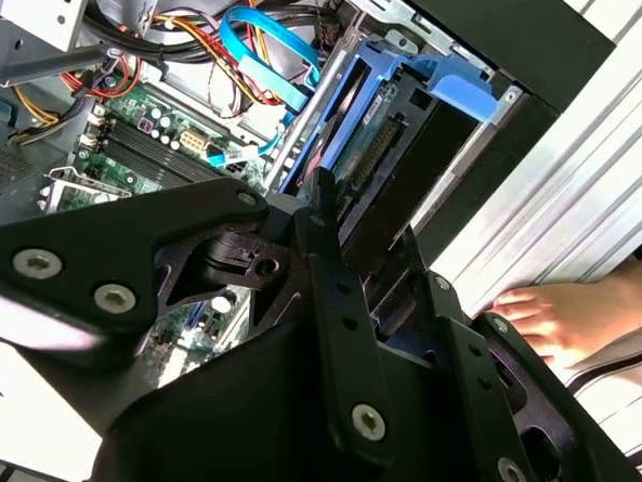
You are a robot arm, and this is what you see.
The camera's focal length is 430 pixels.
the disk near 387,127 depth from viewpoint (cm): 13
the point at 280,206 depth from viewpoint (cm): 13
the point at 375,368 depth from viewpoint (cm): 8
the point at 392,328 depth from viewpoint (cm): 13
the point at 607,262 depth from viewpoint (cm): 44
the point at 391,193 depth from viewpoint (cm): 13
